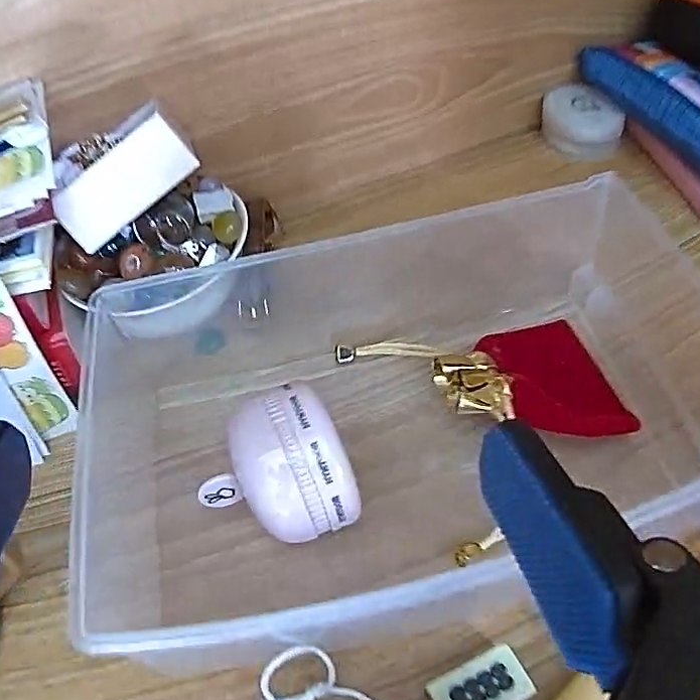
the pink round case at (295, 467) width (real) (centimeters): 4
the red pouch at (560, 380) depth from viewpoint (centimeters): 26
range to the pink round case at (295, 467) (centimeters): 21
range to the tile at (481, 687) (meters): 0.17
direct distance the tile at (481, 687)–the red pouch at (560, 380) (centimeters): 14
